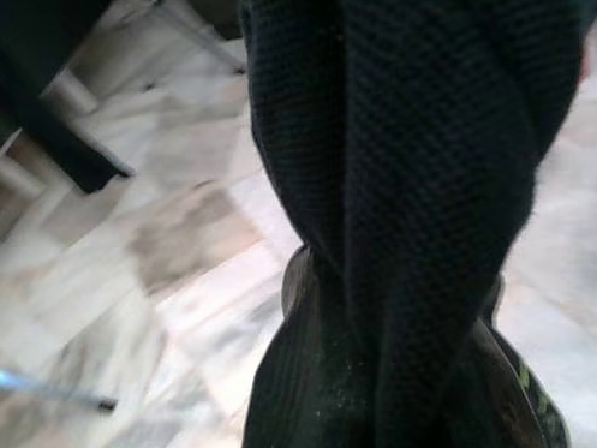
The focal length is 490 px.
pixel x=129, y=432 distance from viewpoint (cm) = 95.1
camera-to-pixel x=177, y=398 distance (cm) = 95.6
pixel x=180, y=431 distance from viewpoint (cm) = 91.4
range to pixel x=244, y=284 (cm) = 104.5
estimated depth of pixel x=7, y=429 (cm) = 106.1
